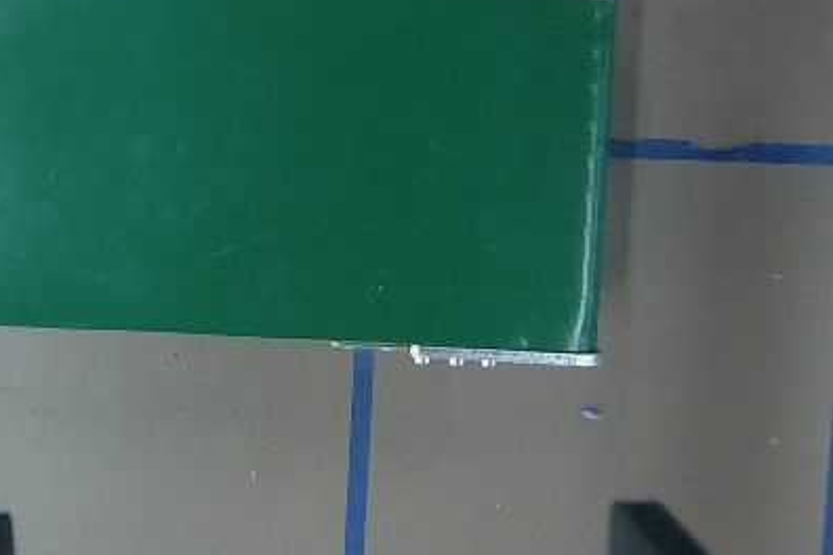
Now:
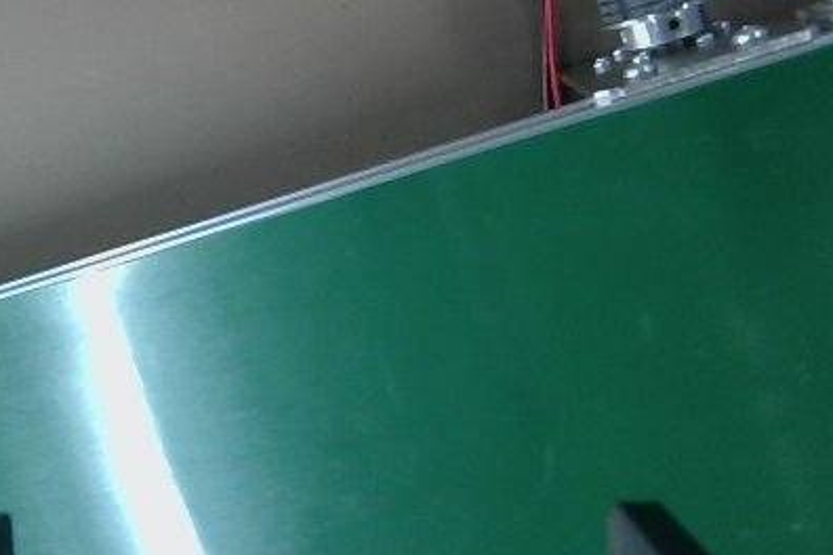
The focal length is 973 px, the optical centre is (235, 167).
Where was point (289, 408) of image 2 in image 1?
[76, 93]
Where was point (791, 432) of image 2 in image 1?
[341, 193]
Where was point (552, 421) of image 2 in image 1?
[220, 148]
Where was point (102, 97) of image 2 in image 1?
out of view
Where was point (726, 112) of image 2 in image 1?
[365, 8]
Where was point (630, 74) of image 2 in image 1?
out of view
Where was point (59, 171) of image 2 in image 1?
out of view
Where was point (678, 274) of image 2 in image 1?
[313, 87]
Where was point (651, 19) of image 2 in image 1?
out of view
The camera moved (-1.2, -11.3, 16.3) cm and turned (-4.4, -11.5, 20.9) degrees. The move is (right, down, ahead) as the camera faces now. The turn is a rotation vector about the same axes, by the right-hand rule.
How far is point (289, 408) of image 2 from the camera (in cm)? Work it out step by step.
Match in image 1: (76, 93)
Lens distortion: small
Corrected for the turn = (76, 93) rotated by (4.4, 11.5, -20.9) degrees = (239, 47)
Disparity in y = 47 - 408 = -361 px
Pixels from centre = 47 - 167 = -120 px
Depth = (focal length * move down - pixels from centre * move ahead) / disparity = (973 * (-11.3) - (-120) * 16.3) / (-361) = (-10994.9 - (-1956)) / (-361) = -9038.9 / (-361) = 25.0 cm
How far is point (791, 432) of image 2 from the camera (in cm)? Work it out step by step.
Match in image 1: (341, 193)
Lens distortion: small
Corrected for the turn = (341, 193) rotated by (4.4, 11.5, -20.9) degrees = (531, 41)
Disparity in y = 41 - 432 = -391 px
Pixels from centre = 41 - 167 = -126 px
Depth = (focal length * move down - pixels from centre * move ahead) / disparity = (973 * (-11.3) - (-126) * 16.3) / (-391) = (-10994.9 - (-2053.8)) / (-391) = -8941.1 / (-391) = 22.9 cm
